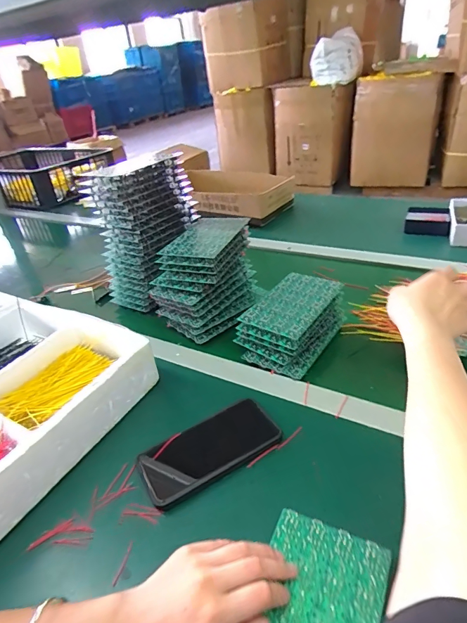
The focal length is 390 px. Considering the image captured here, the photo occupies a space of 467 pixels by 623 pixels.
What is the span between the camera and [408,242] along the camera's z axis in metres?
0.958

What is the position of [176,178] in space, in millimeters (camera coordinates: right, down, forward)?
(-113, -263, 773)

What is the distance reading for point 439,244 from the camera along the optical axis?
924 mm

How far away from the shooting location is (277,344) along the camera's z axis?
1.904 ft

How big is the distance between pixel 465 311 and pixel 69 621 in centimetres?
46.4

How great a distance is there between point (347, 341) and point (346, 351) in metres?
0.018

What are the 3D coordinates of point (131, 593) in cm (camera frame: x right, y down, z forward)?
(-8.5, 23.6, 32.8)

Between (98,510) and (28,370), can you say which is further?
(28,370)

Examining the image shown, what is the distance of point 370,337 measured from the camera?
2.009ft

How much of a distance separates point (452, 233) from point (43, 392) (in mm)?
896

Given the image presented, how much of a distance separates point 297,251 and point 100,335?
0.532m

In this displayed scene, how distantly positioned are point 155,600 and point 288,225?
0.984 meters

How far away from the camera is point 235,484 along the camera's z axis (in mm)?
450

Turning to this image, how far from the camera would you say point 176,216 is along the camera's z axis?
30.87 inches

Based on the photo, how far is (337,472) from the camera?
0.447 meters

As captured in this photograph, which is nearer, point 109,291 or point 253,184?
point 109,291

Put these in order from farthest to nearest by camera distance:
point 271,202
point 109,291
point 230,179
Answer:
point 230,179 → point 271,202 → point 109,291

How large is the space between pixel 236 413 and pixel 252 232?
26.53 inches

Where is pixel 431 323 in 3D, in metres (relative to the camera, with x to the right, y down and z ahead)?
(0.189, 0.011, 0.375)

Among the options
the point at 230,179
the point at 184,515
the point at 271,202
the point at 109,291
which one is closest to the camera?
the point at 184,515

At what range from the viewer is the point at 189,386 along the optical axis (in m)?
0.590

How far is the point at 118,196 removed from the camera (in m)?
0.723

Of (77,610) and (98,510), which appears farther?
(98,510)
